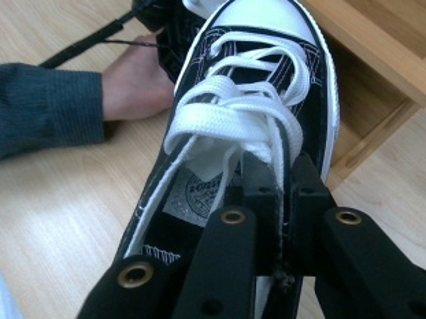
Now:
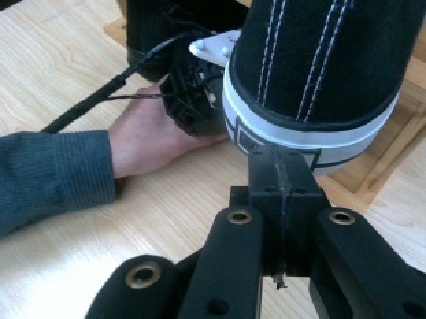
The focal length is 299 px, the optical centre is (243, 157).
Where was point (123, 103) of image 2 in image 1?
[121, 48]
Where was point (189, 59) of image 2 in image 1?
[186, 12]
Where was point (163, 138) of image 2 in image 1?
[154, 88]
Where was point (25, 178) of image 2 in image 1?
[18, 108]
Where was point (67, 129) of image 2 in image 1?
[63, 66]
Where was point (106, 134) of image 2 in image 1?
[99, 77]
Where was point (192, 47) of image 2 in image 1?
[185, 0]
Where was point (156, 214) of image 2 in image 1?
[142, 161]
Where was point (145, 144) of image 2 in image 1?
[136, 92]
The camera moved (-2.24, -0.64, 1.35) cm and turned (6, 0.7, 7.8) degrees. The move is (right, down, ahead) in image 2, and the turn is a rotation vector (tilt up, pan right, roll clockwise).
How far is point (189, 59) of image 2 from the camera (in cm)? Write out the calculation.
Same point in image 1: (186, 12)
Lens distortion: small
With the camera's turn undone = (186, 12) rotated by (-6, -0.7, -7.8) degrees = (168, 57)
Shift in x = 168 - 189 = -21 px
Pixels from centre = 168 - 243 = -75 px
Depth = (focal length · move right - pixels from centre · move ahead) / shift = (299 · (-2.24) - (-75) · 1.35) / (-21) = (-669.76 - (-101.25)) / (-21) = -568.51 / (-21) = 27.1 cm
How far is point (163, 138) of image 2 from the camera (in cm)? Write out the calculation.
Same point in image 1: (154, 88)
Lens distortion: small
With the camera's turn undone = (154, 88) rotated by (-6, -0.7, -7.8) degrees = (145, 133)
Shift in x = 145 - 163 = -18 px
Pixels from centre = 145 - 243 = -98 px
Depth = (focal length · move right - pixels from centre · move ahead) / shift = (299 · (-2.24) - (-98) · 1.35) / (-18) = (-669.76 - (-132.3)) / (-18) = -537.46 / (-18) = 29.9 cm
